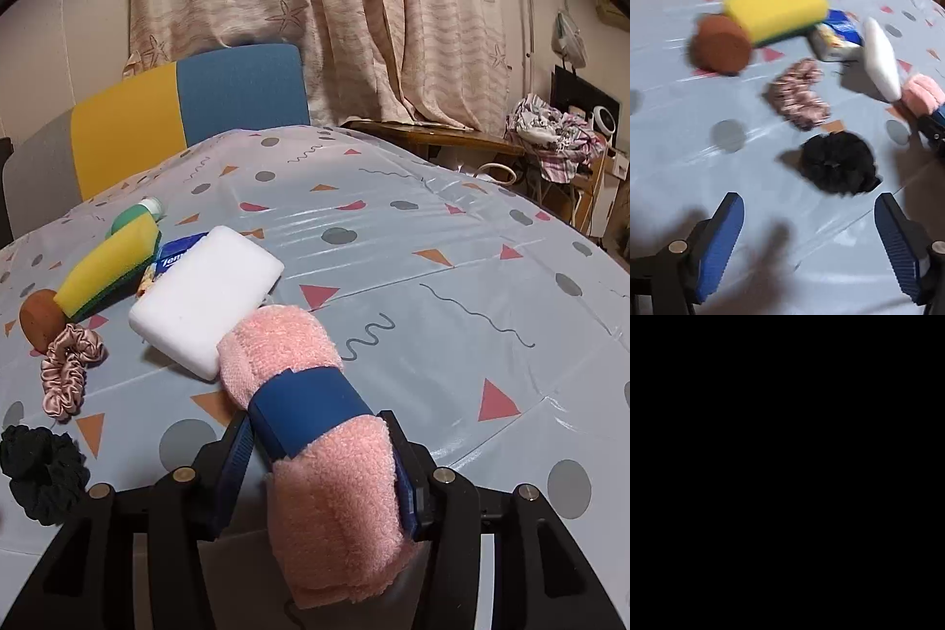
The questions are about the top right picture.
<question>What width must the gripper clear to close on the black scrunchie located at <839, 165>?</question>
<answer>2.4 inches</answer>
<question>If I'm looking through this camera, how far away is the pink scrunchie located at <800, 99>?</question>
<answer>8.7 inches</answer>
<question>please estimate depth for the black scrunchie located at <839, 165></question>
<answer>7.4 inches</answer>
